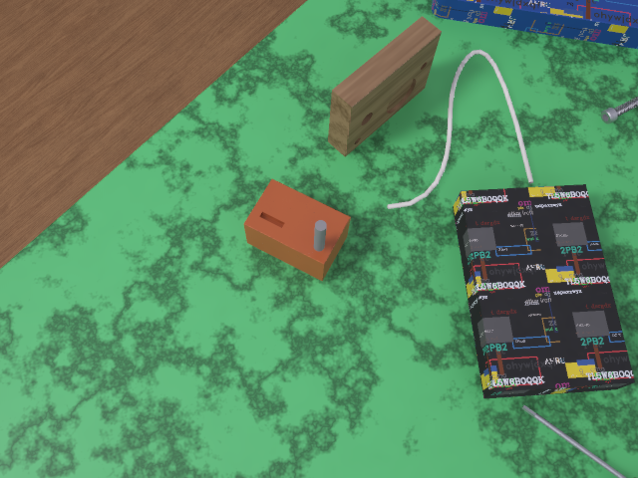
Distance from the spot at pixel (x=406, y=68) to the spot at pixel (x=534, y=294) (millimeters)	195 mm
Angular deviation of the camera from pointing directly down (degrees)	22°
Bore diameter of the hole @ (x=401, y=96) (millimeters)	35 mm
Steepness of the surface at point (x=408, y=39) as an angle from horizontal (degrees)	0°
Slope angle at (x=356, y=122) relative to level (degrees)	90°
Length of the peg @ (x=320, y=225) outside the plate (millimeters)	38 mm
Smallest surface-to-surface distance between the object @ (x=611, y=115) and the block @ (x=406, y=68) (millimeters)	152 mm
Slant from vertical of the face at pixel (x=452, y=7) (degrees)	0°
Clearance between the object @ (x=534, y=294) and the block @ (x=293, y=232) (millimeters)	87 mm
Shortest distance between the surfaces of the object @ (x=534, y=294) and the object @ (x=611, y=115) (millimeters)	82 mm
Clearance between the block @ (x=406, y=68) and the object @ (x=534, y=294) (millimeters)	92 mm
